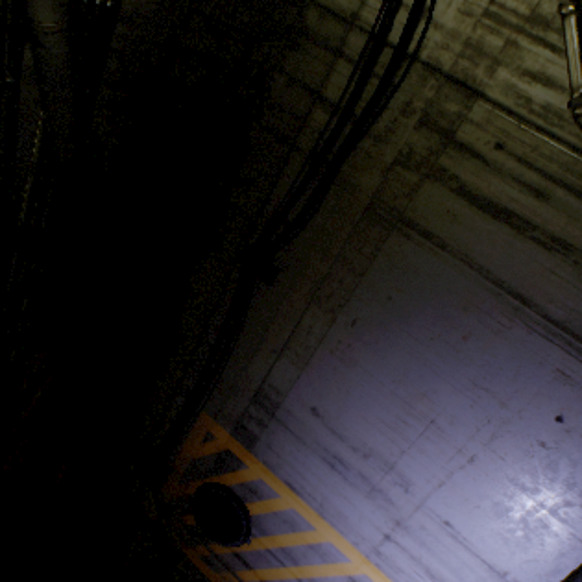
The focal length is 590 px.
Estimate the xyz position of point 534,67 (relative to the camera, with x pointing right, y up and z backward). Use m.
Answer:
(1.54, 1.40, -4.39)

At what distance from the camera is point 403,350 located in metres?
5.19

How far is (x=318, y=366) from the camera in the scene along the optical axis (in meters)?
5.63

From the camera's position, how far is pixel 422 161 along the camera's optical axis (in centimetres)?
484

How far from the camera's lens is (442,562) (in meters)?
5.40

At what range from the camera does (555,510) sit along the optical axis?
4842 mm

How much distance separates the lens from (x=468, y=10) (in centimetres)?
451

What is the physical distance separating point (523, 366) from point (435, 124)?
1.92 metres

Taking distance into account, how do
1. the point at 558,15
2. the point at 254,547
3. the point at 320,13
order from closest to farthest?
the point at 558,15 < the point at 320,13 < the point at 254,547

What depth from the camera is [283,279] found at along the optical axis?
5624mm

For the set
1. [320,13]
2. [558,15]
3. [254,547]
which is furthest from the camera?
[254,547]

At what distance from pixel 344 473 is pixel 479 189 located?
283 centimetres

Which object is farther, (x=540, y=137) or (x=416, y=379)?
(x=416, y=379)

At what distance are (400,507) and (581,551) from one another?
1441mm

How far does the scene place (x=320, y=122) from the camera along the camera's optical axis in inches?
203

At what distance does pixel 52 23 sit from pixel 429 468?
447 centimetres

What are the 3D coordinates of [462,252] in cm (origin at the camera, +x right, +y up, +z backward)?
(126, 24, -482)

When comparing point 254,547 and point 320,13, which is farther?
point 254,547

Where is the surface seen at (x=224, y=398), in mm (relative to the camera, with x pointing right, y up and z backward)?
(-743, -1192, -6273)

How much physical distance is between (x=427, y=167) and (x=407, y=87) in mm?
593

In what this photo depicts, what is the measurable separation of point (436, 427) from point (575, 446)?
1.01 m

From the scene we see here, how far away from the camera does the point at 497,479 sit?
501 centimetres
